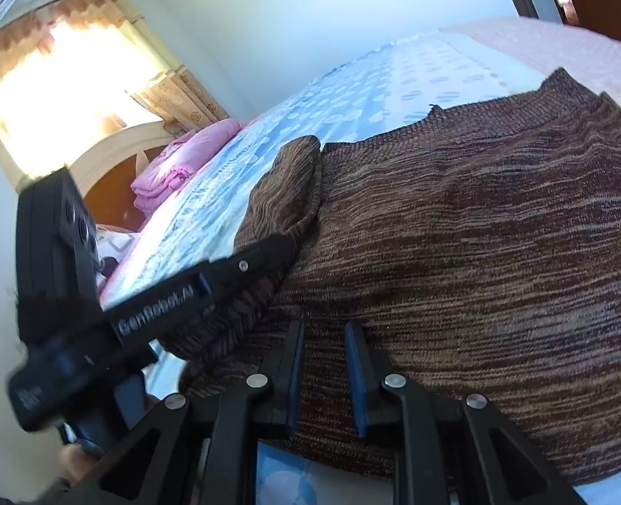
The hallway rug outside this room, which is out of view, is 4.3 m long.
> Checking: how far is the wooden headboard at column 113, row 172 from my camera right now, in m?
1.146 meters.
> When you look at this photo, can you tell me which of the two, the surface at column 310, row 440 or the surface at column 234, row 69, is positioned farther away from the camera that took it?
The surface at column 234, row 69.
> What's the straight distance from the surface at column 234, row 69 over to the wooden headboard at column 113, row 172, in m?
1.530 meters.
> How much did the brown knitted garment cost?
The photo can't show what the garment cost.
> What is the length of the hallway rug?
4.3 m
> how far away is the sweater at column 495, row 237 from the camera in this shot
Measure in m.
0.102 meters.
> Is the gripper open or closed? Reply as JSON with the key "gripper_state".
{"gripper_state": "open"}
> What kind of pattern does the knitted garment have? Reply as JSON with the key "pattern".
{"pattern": "streaky stripes"}
